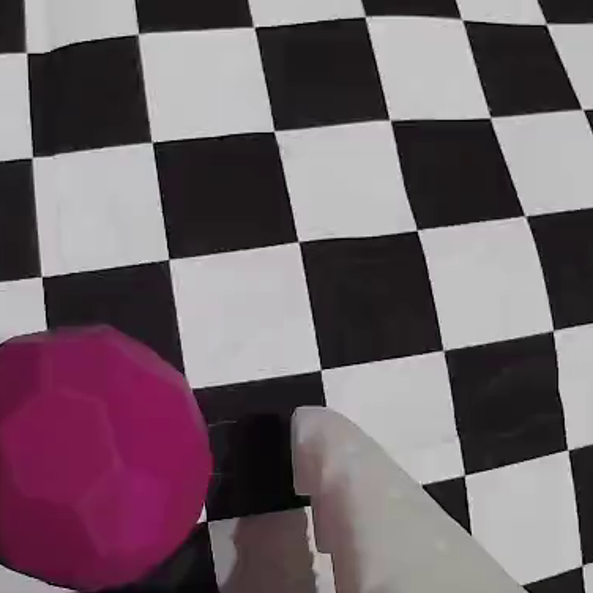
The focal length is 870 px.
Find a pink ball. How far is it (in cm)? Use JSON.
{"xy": [79, 477], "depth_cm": 9.1}
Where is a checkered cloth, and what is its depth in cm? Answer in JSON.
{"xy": [338, 156], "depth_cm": 13.8}
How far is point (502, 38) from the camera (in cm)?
14.8
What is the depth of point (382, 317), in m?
0.131
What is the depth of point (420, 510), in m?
0.093
